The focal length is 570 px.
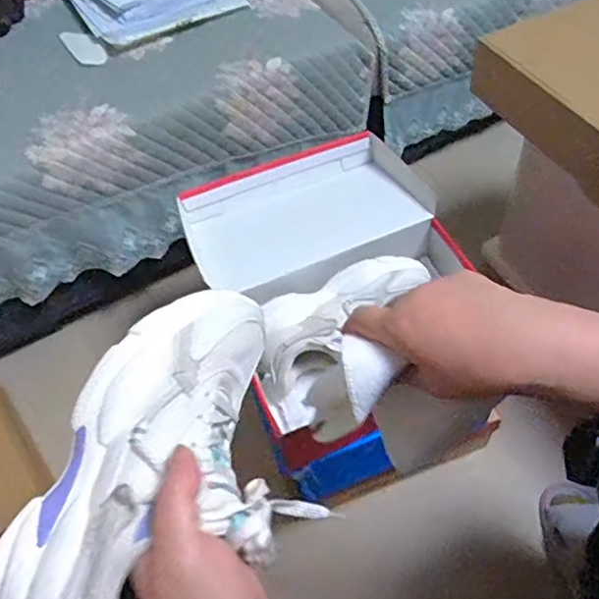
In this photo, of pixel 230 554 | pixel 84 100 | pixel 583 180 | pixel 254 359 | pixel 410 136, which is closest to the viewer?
pixel 230 554

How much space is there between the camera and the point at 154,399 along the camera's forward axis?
37.5cm

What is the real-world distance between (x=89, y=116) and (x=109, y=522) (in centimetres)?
70.5

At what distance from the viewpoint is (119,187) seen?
0.933m

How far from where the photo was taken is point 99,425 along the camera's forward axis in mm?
372

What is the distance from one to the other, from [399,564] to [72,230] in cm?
71.7

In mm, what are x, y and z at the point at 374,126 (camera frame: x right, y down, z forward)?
(158, -349, 1123)

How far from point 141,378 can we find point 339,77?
782mm

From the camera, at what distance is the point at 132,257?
1036 mm

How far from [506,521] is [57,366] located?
844 millimetres

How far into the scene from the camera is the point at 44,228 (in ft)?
3.042

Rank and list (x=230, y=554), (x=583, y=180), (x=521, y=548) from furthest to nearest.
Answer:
1. (x=521, y=548)
2. (x=583, y=180)
3. (x=230, y=554)

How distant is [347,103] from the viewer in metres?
1.047

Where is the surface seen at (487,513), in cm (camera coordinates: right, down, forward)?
(29.3, 32.4, 86.6)

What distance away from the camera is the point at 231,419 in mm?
408

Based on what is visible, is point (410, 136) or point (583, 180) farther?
point (410, 136)

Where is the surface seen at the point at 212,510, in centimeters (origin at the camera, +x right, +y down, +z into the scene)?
(-4.5, 11.8, 34.0)

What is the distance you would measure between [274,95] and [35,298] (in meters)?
0.518

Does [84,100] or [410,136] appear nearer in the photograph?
[84,100]

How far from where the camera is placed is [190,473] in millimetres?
331

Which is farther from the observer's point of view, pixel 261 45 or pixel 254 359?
pixel 261 45

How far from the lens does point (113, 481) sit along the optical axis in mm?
352

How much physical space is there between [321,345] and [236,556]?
0.390 meters
